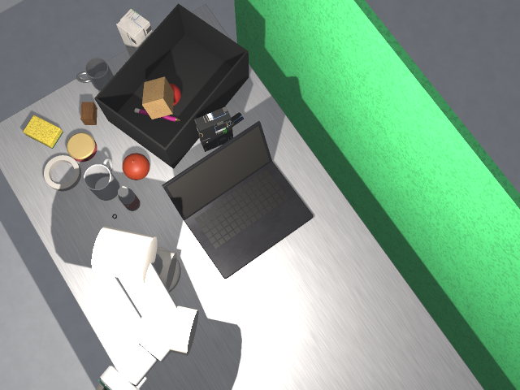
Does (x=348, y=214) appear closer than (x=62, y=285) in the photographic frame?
Yes

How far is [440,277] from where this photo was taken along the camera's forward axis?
1866 millimetres

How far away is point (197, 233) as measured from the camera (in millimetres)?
1812

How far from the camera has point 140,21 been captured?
176.5 cm

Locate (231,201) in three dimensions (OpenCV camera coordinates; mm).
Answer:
(-86, 18, 1838)

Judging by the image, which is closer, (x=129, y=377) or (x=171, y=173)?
(x=129, y=377)

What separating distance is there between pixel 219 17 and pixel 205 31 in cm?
116.7

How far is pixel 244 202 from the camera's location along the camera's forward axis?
1.837m

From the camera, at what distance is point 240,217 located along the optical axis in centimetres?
182.5

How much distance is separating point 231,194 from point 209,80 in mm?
384

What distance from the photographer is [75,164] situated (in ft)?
6.085

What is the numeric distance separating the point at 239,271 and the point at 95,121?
641mm

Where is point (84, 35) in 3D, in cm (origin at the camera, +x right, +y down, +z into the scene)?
(-83.6, -75.9, 294.3)

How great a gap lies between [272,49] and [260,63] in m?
0.229

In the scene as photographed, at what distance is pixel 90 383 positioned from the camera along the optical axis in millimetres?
2528

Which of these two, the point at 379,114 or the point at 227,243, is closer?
the point at 379,114

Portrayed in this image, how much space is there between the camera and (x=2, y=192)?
2739mm

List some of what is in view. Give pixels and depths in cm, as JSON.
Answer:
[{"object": "bottle", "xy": [128, 198], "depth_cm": 173.8}, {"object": "sponge", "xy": [43, 132], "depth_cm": 187.3}]
